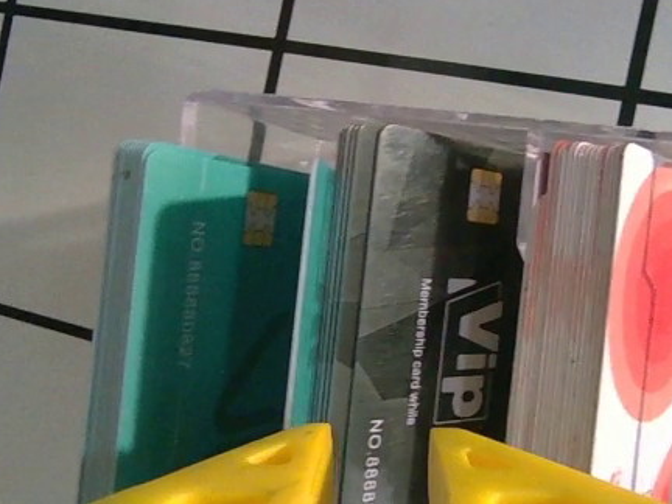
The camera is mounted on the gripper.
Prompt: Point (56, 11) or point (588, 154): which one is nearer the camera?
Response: It's point (588, 154).

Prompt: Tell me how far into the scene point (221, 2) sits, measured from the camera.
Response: Roughly 188 millimetres.

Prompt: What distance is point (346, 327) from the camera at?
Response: Roughly 112 millimetres.

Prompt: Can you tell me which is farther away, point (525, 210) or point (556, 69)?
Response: I'd go with point (556, 69).

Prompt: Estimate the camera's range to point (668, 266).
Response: It's 116 millimetres away.

